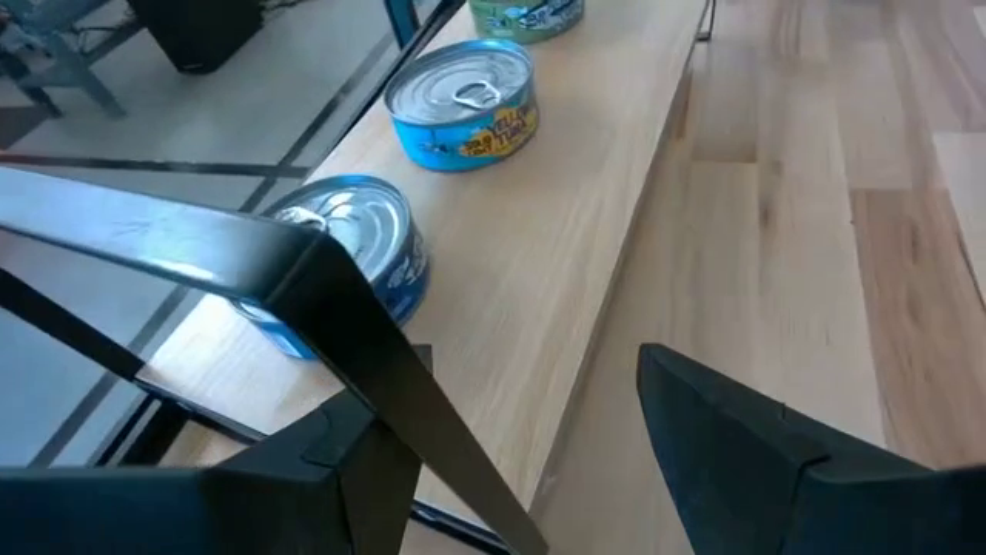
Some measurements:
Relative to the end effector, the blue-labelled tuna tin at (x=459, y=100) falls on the left.
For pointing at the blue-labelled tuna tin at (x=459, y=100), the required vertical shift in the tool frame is up.
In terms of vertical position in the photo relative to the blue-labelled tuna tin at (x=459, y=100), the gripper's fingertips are further down.
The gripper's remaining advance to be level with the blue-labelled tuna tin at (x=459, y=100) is 186 mm.
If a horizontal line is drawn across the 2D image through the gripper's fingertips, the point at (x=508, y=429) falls below it.
